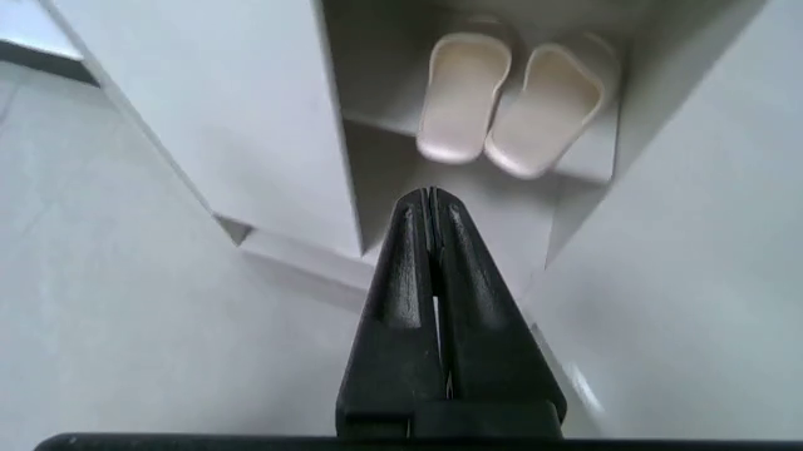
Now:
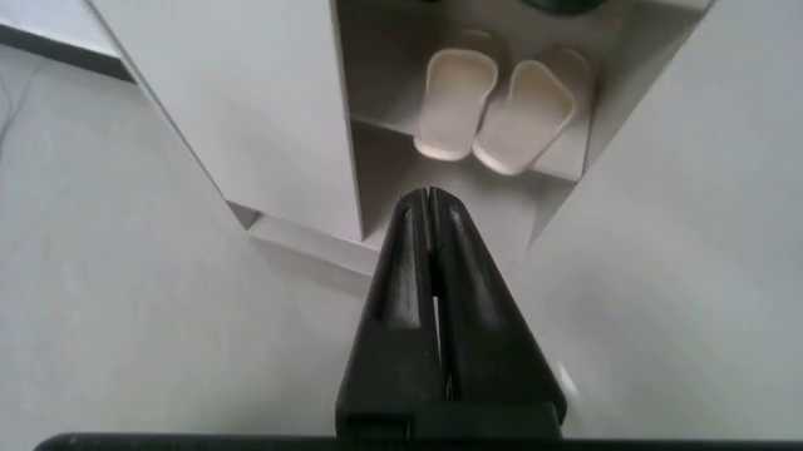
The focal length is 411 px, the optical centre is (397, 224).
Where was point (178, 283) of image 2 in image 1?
[164, 303]
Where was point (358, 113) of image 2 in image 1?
[352, 110]
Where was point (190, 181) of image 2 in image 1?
[178, 193]
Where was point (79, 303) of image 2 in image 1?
[58, 327]
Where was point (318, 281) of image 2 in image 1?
[313, 298]
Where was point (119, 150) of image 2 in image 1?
[105, 163]
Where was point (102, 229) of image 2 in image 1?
[84, 247]
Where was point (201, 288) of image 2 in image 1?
[188, 308]
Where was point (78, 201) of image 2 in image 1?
[60, 217]
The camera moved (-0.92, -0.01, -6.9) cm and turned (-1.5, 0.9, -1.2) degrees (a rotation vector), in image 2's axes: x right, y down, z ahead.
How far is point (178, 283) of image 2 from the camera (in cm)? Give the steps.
In image 1: (164, 303)
Lens distortion: small
Without the rotation = (164, 303) rotated by (1.5, -0.9, 1.2) degrees = (155, 288)
Shift in x = 155 - 178 = -23 px
Pixels from centre = 155 - 397 = -242 px
Depth = (focal length * move right - pixels from centre * move ahead) / shift = (411 * (-0.92) - (-242) * (-6.9)) / (-23) = (-378.12 - 1669.8) / (-23) = -2047.92 / (-23) = 89.0 cm
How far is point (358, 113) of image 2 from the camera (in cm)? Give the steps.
In image 1: (352, 110)
Lens distortion: small
Without the rotation = (352, 110) rotated by (1.5, -0.9, 1.2) degrees = (348, 97)
Shift in y = 97 - 113 = -16 px
Pixels from centre = 97 - 224 = -127 px
Depth = (focal length * move down - pixels from centre * move ahead) / shift = (411 * (-0.01) - (-127) * (-6.9)) / (-16) = (-4.11 - 876.3) / (-16) = -880.41 / (-16) = 55.0 cm
